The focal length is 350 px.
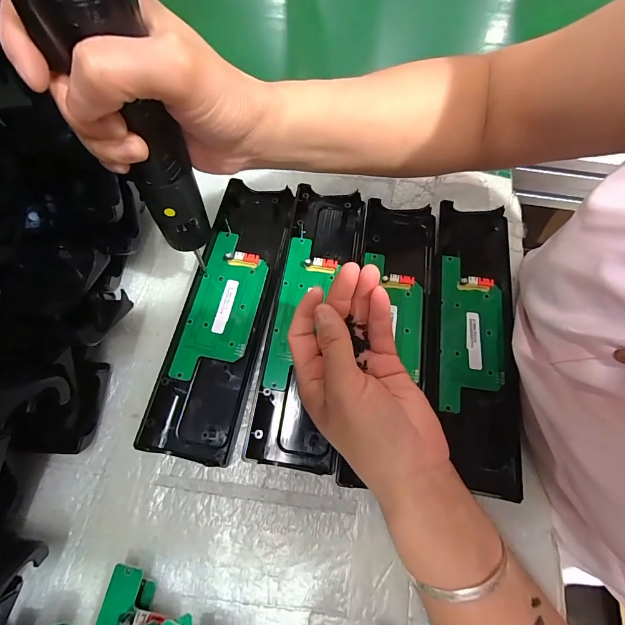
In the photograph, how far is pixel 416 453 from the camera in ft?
0.615

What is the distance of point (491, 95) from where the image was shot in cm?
24.7

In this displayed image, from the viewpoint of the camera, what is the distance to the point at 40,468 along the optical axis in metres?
0.262

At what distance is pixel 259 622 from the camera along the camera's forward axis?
23.2 cm

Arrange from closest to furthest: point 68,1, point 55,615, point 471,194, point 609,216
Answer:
point 68,1 → point 609,216 → point 55,615 → point 471,194

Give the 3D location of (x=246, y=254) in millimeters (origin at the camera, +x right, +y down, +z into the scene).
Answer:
(-60, -51, 310)

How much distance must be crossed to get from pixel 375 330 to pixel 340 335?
0.093 feet

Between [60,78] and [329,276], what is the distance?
21.6 centimetres

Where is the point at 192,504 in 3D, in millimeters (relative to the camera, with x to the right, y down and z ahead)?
(-88, 140, 254)

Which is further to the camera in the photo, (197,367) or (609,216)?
(197,367)

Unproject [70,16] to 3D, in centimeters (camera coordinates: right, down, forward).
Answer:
(-8.7, -10.7, 12.3)

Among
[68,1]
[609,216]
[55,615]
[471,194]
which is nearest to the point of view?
[68,1]

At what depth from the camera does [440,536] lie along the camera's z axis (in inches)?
7.11

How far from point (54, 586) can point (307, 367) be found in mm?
229

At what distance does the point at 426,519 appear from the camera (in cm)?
18.1

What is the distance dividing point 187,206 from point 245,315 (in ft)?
0.352

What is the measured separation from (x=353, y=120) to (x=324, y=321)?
12.9 centimetres

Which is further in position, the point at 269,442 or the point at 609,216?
the point at 269,442

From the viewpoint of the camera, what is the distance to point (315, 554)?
0.811 feet

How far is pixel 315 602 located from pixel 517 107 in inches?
14.19

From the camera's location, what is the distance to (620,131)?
21.5cm

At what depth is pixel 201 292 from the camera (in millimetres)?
305

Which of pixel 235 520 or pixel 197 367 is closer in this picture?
pixel 235 520
